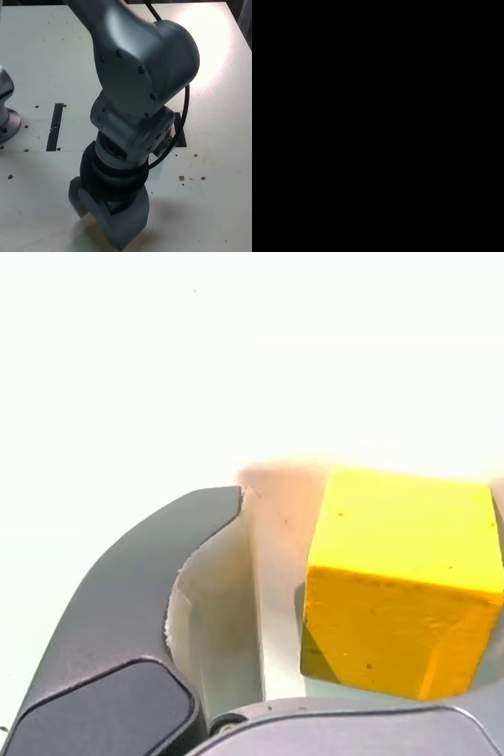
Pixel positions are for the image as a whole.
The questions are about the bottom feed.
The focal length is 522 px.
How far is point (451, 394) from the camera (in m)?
0.119
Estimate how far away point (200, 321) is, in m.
0.124
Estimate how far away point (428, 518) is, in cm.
11.5
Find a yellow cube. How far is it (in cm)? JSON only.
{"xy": [401, 579], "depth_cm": 10.1}
